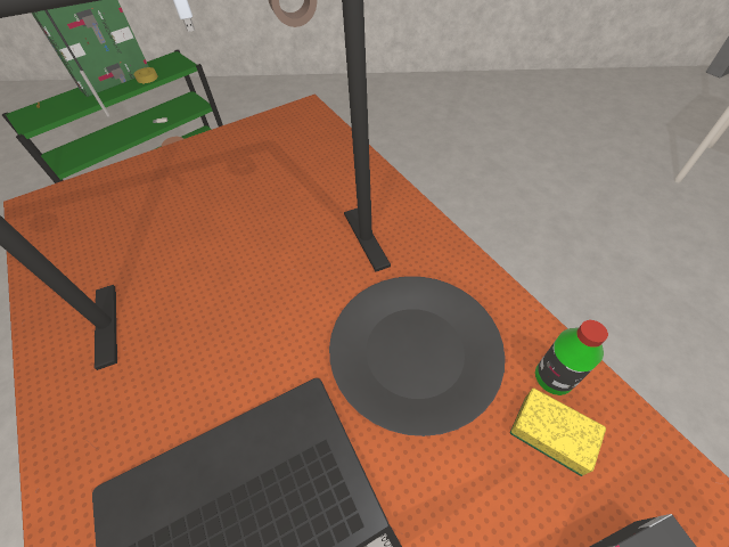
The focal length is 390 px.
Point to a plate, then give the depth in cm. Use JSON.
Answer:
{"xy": [417, 356], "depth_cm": 60.2}

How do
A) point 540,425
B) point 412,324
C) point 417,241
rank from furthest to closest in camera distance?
point 417,241 → point 412,324 → point 540,425

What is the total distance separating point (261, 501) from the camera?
48.4cm

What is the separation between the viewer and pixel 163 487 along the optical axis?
49.9cm

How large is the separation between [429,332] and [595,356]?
0.754 feet

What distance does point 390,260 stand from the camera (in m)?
0.723

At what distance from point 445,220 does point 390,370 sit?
1.105 ft

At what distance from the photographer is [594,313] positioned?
146.6cm

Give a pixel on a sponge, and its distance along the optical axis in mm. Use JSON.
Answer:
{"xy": [558, 432], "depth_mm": 497}

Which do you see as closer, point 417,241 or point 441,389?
point 441,389

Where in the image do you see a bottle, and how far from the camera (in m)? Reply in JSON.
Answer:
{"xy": [572, 358], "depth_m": 0.487}

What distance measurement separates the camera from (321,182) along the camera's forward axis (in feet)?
2.830

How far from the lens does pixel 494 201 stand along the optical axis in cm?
185.1

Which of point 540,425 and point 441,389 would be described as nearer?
point 540,425

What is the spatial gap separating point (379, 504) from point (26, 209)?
935mm

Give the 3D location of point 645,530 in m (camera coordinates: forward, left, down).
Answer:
(0.399, -0.284, 0.260)

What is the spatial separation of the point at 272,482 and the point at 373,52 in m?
2.660

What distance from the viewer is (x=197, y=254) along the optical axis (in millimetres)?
751

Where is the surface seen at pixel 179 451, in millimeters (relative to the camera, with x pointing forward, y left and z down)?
(524, 247, 237)

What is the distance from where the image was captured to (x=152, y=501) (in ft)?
1.606
